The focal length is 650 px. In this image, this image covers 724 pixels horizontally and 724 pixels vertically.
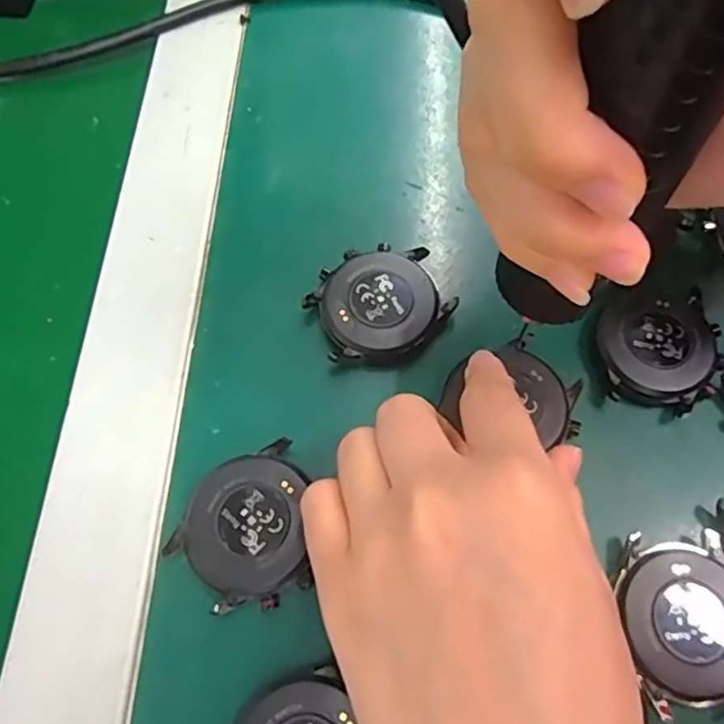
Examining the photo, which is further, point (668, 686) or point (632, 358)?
point (632, 358)

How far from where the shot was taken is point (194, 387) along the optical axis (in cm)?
24.5

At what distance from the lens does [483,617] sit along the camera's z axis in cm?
14.4

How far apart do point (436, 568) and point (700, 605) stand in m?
0.11

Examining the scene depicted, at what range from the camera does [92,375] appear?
0.24 meters

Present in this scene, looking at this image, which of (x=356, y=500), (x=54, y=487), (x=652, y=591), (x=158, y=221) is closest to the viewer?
(x=356, y=500)

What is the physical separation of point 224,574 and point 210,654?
0.02 meters

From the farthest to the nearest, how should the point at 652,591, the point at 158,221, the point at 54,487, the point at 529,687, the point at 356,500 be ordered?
1. the point at 158,221
2. the point at 54,487
3. the point at 652,591
4. the point at 356,500
5. the point at 529,687

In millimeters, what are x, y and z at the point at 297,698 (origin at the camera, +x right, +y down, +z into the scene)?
(-18, 97, 195)

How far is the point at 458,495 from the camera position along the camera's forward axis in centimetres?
15.2

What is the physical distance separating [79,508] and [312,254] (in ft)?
0.41

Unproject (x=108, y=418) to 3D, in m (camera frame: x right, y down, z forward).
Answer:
(-0.090, 0.020, 0.239)

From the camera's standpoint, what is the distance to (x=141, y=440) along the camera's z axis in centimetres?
23.6

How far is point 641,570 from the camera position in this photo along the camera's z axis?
20.7cm

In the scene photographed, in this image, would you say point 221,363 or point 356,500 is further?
point 221,363

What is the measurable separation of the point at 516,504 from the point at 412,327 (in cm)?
10.3

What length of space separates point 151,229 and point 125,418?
8.0 cm

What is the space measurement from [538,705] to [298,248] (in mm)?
185

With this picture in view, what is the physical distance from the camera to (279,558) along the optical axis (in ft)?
0.69

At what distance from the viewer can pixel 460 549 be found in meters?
0.15

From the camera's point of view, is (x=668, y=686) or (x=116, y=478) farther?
(x=116, y=478)

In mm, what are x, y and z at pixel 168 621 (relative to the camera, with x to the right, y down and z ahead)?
(-60, 81, 211)

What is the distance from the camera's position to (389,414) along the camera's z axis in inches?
7.58
